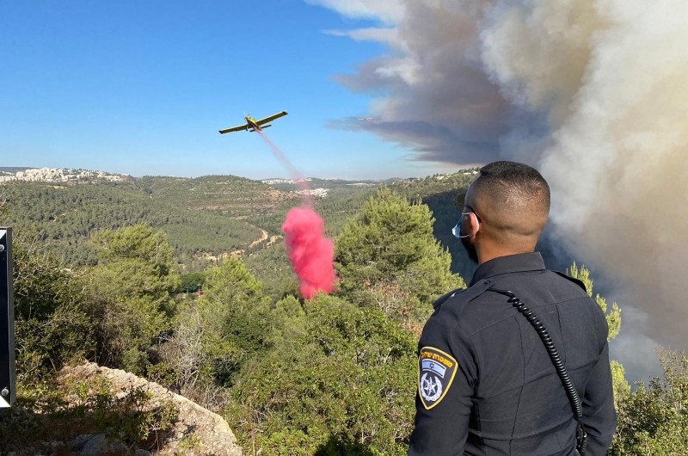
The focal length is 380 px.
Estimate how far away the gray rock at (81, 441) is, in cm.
507.4
